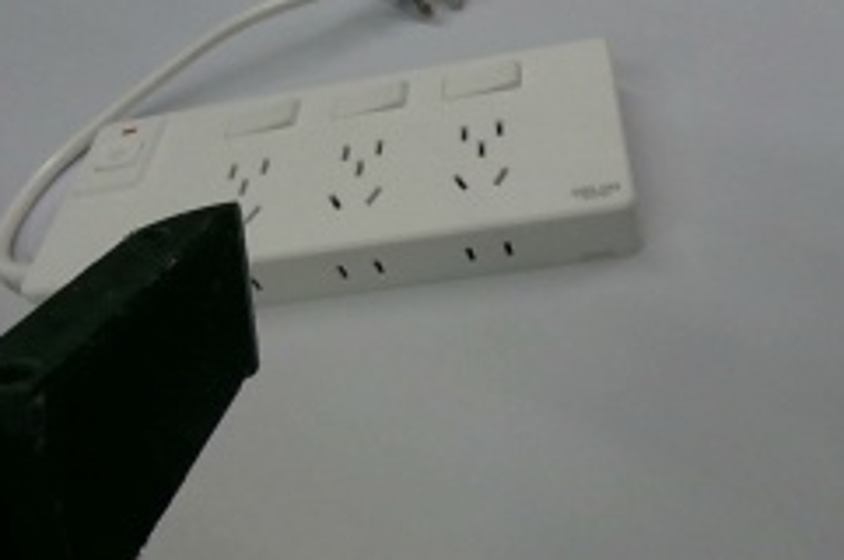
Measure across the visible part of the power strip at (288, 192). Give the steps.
True size ~ 21.0 cm
Opposite edges: (52, 226), (624, 144)
Apparent size = sqrt((624 - 52)**2 + (226 - 144)**2) = 578 px
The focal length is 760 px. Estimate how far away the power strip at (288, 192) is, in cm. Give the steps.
Distance from the camera = focal length * true size / apparent size = 760 * 21.0 / 578 = 27.6 cm
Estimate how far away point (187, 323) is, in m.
0.08
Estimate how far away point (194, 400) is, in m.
0.08
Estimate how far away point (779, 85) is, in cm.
29.0
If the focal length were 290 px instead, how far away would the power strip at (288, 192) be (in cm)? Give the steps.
Distance from the camera = focal length * true size / apparent size = 290 * 21.0 / 578 = 10.5 cm
